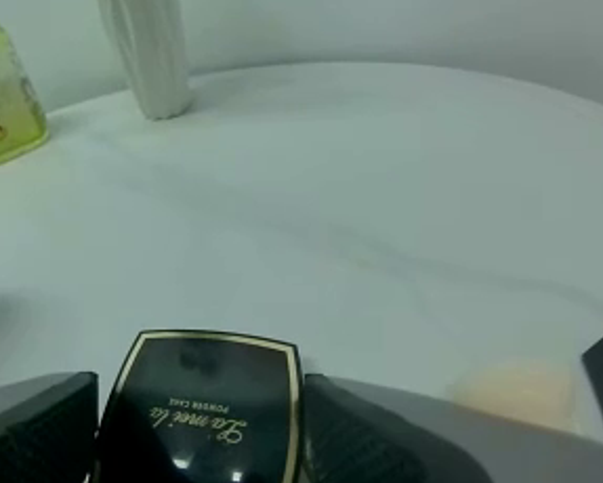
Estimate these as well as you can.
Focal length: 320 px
<question>Report the depth value at the point at (181,341). Answer in inches. Use a full sentence.</question>
<answer>The estimated depth of the point at (181,341) from the camera is 4.0 in.</answer>
<question>Find which of the point at (112,379) and the point at (442,3) lies farther from the camera. Use a full sentence.</question>
<answer>From the camera's viewpoint, the farther of the point at (112,379) and the point at (442,3) is the point at (442,3).</answer>
<question>Tell me the distance from the viewpoint to the point at (51,103). Answer in inches. Use a full sentence.</question>
<answer>The range from the camera to the point at (51,103) is 14.7 in.</answer>
<question>The point at (404,196) — depth (inches)? Use a full sentence.</question>
<answer>Along the camera's viewing axis, the point at (404,196) is 8.0 in out.</answer>
